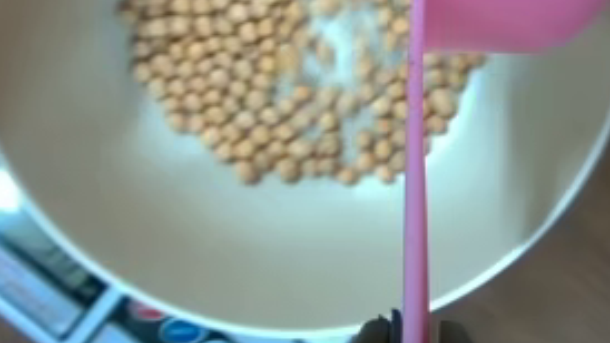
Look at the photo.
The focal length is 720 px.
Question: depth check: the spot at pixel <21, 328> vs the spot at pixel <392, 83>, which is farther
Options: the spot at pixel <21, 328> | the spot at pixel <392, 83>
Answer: the spot at pixel <21, 328>

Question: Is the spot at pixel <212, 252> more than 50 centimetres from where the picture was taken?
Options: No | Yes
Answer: No

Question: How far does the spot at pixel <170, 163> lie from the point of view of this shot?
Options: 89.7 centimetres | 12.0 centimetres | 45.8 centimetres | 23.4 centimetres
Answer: 23.4 centimetres

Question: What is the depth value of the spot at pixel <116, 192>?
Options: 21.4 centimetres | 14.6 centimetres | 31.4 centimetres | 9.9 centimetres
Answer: 21.4 centimetres

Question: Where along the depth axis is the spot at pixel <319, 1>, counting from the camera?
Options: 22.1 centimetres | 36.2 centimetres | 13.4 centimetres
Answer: 22.1 centimetres

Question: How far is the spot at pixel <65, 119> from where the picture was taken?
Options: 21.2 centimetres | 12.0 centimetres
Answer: 21.2 centimetres

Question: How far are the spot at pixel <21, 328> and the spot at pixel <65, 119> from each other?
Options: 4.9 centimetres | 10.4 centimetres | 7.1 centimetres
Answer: 10.4 centimetres

